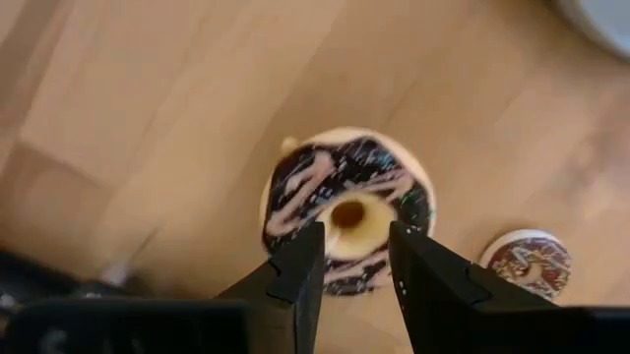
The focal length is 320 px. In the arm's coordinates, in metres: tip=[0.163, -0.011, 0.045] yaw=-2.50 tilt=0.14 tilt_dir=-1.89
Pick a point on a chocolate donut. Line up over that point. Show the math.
Chocolate donut: pixel (346, 208)
Where the gripper would land: (336, 210)
Offset right in the image ≈ 0.006 m
Offset up in the image ≈ -0.003 m
Image right, in the arm's axes = (cos(yaw), sin(yaw)) = (cos(-2.50), sin(-2.50)) = (-0.801, -0.598)
Image up, in the arm's axes = (-sin(yaw), cos(yaw)) = (0.598, -0.801)
Move = offset right * image right + offset up * image up = 0.006 * (-0.801, -0.598) + (-0.003) * (0.598, -0.801) = (-0.007, -0.001) m
Target = tip + move = (0.163, -0.011) + (-0.007, -0.001) = (0.156, -0.012) m
Distance to move = sqrt((-0.007)^2 + (-0.001)^2) = 0.007 m
Lined up to begin with (within 0.02 m)? 0.007 < 0.02, so yes
